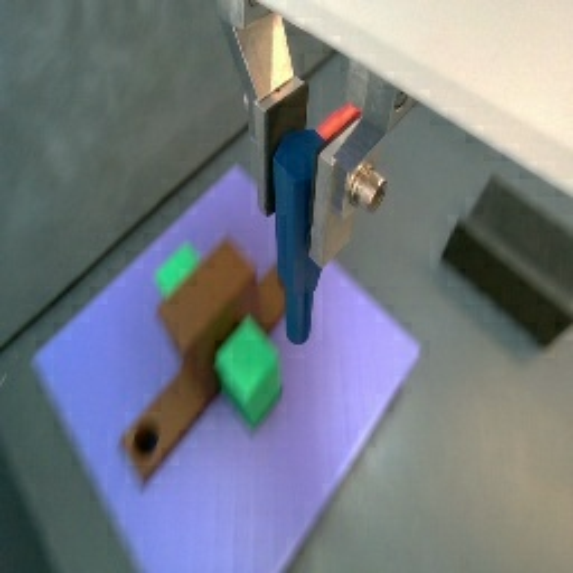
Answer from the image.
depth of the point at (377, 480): 29.9 cm
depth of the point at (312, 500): 24.4 cm
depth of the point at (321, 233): 12.4 cm
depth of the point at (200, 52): 42.7 cm
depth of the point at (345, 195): 10.9 cm
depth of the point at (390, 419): 31.9 cm
